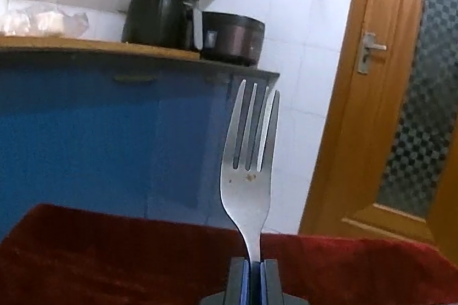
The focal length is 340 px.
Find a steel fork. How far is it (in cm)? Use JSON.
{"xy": [244, 179], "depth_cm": 14.0}
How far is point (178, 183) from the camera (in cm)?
103.5
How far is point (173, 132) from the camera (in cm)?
92.4
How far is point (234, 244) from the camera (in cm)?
38.5
